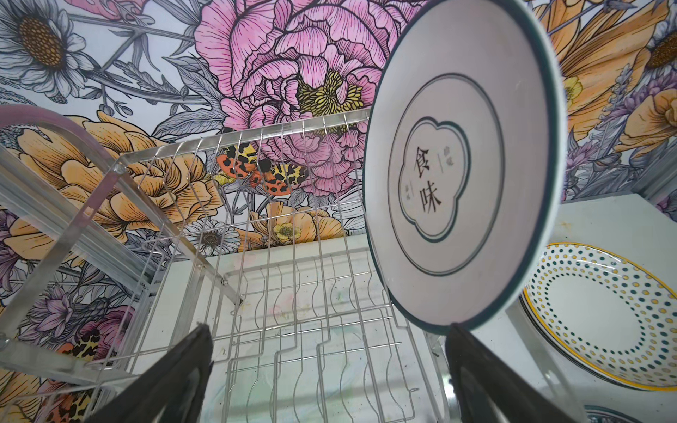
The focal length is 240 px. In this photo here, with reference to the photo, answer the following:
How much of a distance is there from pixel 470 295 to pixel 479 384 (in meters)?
0.037

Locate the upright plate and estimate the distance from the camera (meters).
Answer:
(457, 109), 0.125 meters

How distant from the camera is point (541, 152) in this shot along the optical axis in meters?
0.076

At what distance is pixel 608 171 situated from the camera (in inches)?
20.63

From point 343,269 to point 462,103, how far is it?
0.427 metres

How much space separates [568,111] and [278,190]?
0.524 meters

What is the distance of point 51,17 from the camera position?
0.256 meters

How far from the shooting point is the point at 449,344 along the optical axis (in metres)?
0.096

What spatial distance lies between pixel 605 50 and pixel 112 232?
88.6cm

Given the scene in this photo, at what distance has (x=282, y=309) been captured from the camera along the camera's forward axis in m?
0.466

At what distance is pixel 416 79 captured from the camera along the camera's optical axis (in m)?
0.157

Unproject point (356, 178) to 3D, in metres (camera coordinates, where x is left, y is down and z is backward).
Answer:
(-0.049, -0.044, -0.441)

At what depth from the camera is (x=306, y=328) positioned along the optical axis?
43.9 centimetres

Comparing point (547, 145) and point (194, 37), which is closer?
point (547, 145)

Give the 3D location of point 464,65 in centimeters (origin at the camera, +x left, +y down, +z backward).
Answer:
(-6.6, -6.4, -11.7)

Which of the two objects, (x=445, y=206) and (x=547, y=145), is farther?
(x=445, y=206)

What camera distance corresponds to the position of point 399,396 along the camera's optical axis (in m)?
0.360

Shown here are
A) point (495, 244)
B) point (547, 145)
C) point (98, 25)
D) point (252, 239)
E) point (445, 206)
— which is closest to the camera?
point (547, 145)
